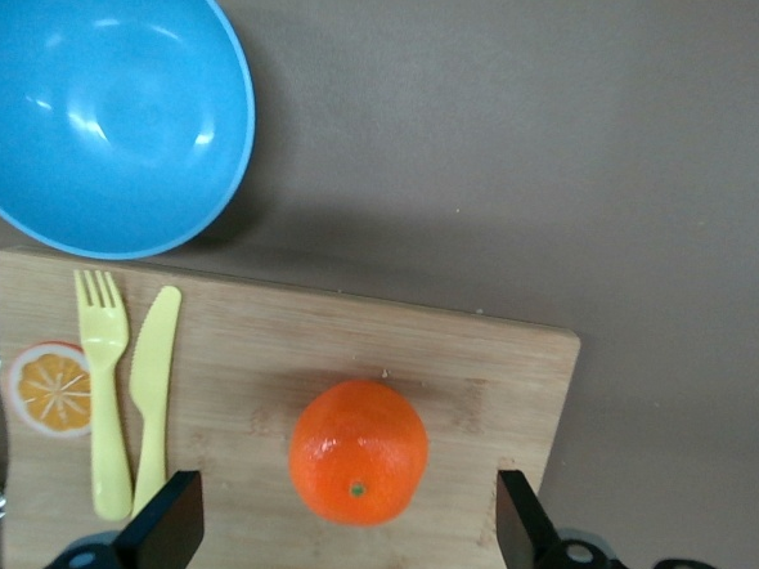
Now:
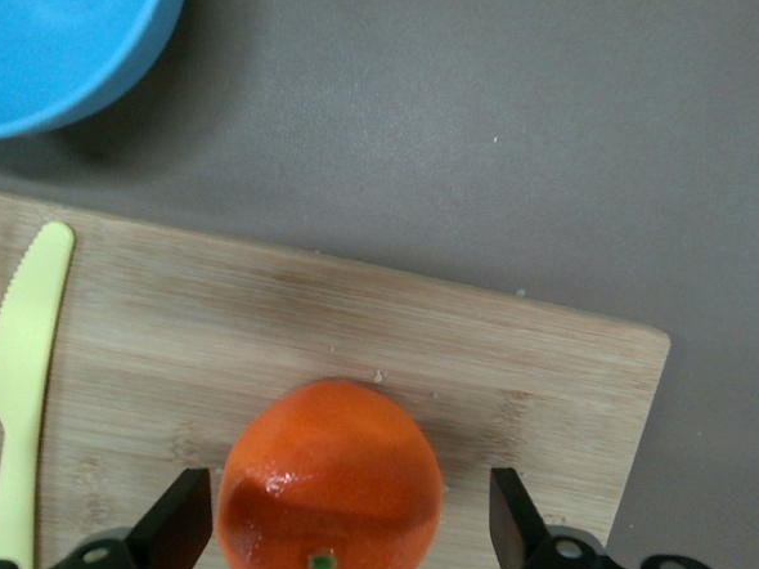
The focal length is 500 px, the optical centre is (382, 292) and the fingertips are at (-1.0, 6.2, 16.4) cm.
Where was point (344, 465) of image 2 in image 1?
[367, 434]
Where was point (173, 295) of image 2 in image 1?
[246, 328]
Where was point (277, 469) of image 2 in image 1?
[327, 437]
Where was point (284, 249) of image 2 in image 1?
[318, 293]
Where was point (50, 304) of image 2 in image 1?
[169, 338]
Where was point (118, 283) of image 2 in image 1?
[211, 322]
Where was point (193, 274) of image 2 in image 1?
[259, 314]
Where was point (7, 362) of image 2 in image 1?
[143, 376]
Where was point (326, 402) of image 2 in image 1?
[353, 395]
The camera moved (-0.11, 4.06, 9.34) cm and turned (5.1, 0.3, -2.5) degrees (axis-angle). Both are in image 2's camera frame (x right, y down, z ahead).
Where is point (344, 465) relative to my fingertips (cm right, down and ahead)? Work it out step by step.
In image 1: (367, 434)
Lens distortion: small
Corrected for the turn = (367, 434) rotated by (-5.1, -0.3, 2.5) degrees = (357, 483)
Shift in y = 483 - 465 = 18 px
Pixels from centre = 483 - 292 = 191 px
Depth = (focal length × move down - pixels from centre × move ahead) / shift = (500 × 4.06 - 191 × 9.34) / 18 = (2030 - 1783.94) / 18 = 246.06 / 18 = 13.7 cm
Right of the camera = (x - centre x) × depth / focal length = (344 - 382) × 13.7 / 500 = -1.0 cm
Down from the camera = (y - centre y) × depth / focal length = (465 - 292) × 13.7 / 500 = 4.7 cm
Offset = (right, down, depth) - fingertips = (-1.0, 4.7, 13.7) - (-1.0, 6.2, 16.4) = (0.0, -1.5, -2.7) cm
Would the fingertips close on that exact spot? maybe
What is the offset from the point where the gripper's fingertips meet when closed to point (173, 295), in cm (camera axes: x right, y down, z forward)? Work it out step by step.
In image 1: (246, 328)
Lens distortion: small
Corrected for the turn = (246, 328) rotated by (-5.1, -0.3, 2.5) degrees = (239, 367)
Shift in y = 367 - 295 = 72 px
Pixels from centre = 367 - 292 = 75 px
Depth = (focal length × move down - pixels from centre × move ahead) / shift = (500 × 4.06 - 75 × 9.34) / 72 = (2030 - 700.5) / 72 = 1329.5 / 72 = 18.5 cm
Right of the camera = (x - centre x) × depth / focal length = (173 - 382) × 18.5 / 500 = -7.7 cm
Down from the camera = (y - centre y) × depth / focal length = (295 - 292) × 18.5 / 500 = 0.1 cm
Offset = (right, down, depth) - fingertips = (-7.7, 0.1, 18.5) - (-1.0, 6.2, 16.4) = (-6.7, -6.1, 2.1) cm
Would the fingertips close on that exact spot? no
